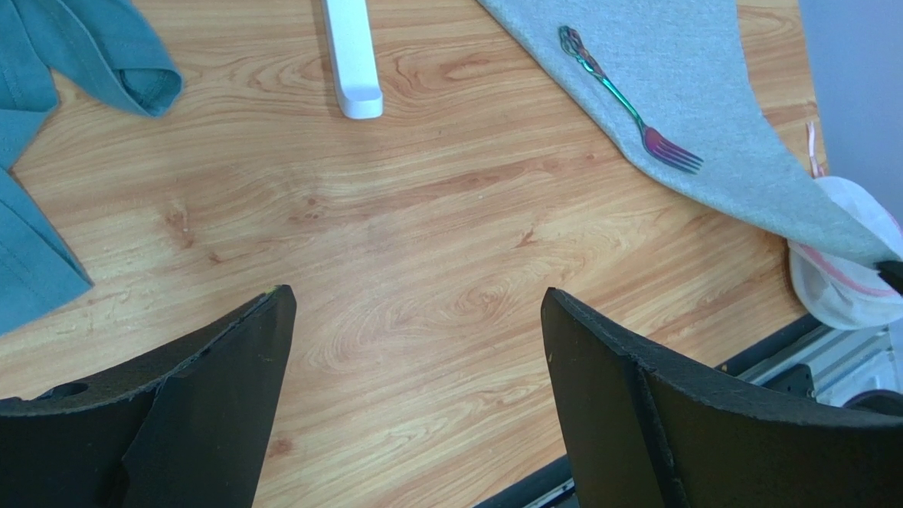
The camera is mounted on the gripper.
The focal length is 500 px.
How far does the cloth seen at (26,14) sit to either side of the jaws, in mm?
226 mm to the left, roughly.

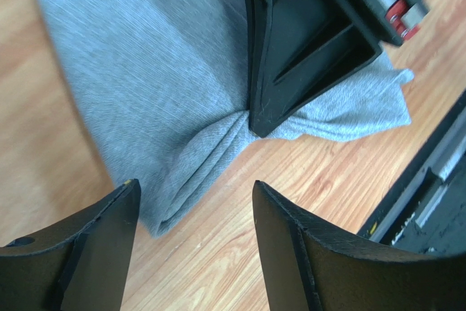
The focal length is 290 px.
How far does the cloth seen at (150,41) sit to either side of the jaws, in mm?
28 mm to the left, roughly.

